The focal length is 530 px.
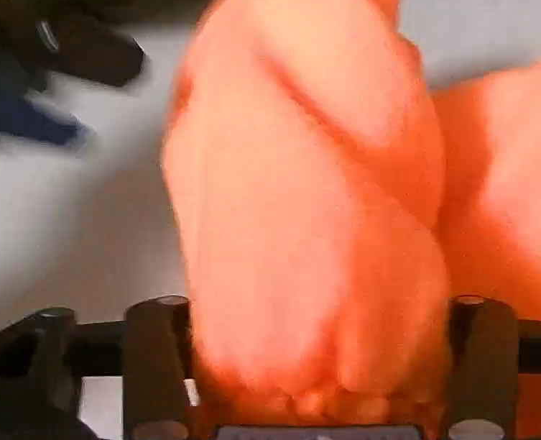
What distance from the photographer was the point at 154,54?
0.393 m

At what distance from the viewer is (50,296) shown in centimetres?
26.0

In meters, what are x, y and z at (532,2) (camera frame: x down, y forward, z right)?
(-0.135, 0.290, 0.165)

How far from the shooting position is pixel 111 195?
0.297m

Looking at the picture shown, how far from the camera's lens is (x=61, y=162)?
0.338 m

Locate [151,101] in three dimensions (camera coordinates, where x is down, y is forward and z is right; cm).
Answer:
(-7.8, 35.1, -8.1)

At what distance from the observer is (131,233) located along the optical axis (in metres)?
0.271

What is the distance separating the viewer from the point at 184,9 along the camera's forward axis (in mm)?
431

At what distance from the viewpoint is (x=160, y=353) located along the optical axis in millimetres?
82

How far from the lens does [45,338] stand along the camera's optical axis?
0.083 meters

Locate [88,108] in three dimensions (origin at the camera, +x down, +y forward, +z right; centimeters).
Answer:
(-7.8, 37.2, -13.4)

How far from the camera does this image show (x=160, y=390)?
7.2 centimetres
